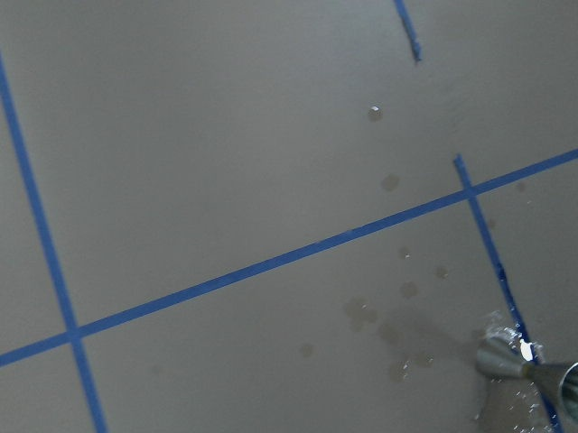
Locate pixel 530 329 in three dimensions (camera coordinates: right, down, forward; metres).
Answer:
(0.244, 0.113, 0.424)

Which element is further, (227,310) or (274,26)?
(274,26)

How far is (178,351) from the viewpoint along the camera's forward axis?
15.13 inches

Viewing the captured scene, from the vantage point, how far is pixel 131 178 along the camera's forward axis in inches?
15.65

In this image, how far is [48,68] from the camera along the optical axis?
401mm

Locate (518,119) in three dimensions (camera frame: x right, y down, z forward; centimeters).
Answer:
(24.6, -10.7, 45.0)

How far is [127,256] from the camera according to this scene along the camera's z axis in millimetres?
389

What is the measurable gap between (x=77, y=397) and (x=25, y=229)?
0.517 ft

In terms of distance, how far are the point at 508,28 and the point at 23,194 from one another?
20.76 inches

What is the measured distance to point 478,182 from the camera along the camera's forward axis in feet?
1.432

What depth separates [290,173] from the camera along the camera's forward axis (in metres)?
0.415

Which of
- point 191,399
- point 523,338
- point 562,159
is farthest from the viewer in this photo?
point 562,159

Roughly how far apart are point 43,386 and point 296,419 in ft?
0.745

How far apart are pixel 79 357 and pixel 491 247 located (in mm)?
410

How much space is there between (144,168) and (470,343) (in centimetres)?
36.1

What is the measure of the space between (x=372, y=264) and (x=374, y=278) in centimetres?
1.3

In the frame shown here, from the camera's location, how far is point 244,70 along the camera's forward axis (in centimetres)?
42.2

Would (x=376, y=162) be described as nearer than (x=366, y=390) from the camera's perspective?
No

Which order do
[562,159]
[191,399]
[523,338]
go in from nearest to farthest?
1. [191,399]
2. [523,338]
3. [562,159]

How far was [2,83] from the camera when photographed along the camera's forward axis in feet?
1.293

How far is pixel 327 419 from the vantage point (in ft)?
1.287

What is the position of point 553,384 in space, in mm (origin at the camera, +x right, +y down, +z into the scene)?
(218, 137, 345)

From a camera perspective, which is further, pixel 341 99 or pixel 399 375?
pixel 341 99
